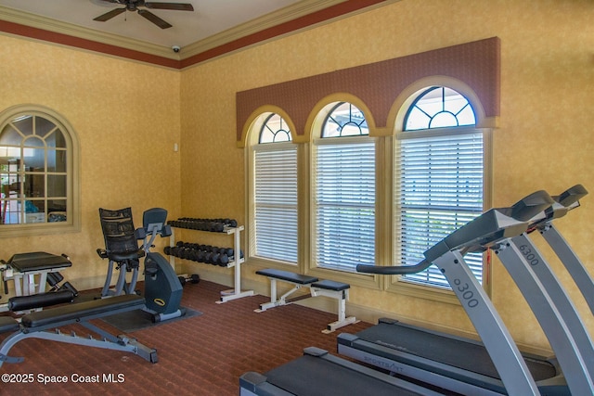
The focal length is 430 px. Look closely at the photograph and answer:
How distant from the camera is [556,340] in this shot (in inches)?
85.2

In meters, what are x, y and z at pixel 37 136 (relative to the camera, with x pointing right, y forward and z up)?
(-3.54, 5.85, 0.84)

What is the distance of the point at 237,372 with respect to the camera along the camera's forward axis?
3.55m

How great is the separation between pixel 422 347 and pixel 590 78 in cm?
253

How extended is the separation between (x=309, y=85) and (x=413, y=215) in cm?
205

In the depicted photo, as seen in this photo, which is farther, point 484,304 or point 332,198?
point 332,198

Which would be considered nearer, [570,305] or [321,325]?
[570,305]

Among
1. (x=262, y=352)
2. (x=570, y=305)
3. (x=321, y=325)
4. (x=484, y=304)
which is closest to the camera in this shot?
(x=484, y=304)

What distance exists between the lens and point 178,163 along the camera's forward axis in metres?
7.29

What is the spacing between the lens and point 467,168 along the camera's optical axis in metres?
4.03

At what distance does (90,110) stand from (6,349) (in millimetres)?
4033

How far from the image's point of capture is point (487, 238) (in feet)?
6.98

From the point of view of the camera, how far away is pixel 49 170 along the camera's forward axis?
19.5 ft

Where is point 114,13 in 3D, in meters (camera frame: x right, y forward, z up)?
(-2.08, 4.89, 2.11)

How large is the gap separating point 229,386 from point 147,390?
2.02 feet

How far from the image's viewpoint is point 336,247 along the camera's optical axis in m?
5.11

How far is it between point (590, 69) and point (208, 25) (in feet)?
15.4

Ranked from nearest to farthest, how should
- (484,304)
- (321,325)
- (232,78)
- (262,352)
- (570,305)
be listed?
1. (484,304)
2. (570,305)
3. (262,352)
4. (321,325)
5. (232,78)

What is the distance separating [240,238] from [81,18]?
12.2 feet

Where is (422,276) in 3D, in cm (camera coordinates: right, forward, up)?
(129, 439, -81)

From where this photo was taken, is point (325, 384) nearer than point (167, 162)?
Yes

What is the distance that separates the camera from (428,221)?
4.31 m

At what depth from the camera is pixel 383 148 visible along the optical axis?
4590 millimetres
